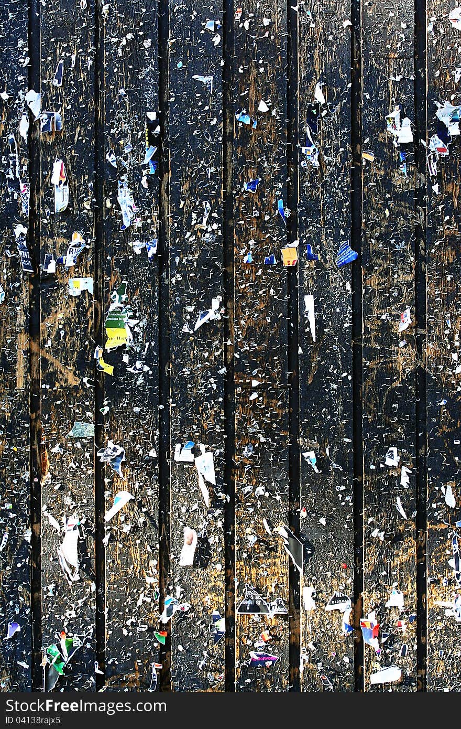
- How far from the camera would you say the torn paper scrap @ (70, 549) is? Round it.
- Depth: 101 centimeters.
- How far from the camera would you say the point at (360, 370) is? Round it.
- Depth: 100 centimeters.
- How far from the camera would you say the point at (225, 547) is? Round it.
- Depth: 100 centimeters.
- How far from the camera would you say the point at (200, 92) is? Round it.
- Depth: 99 centimeters.
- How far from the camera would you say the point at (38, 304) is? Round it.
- Depth: 102 centimeters.
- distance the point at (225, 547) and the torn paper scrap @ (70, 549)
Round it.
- 25 centimeters or so.
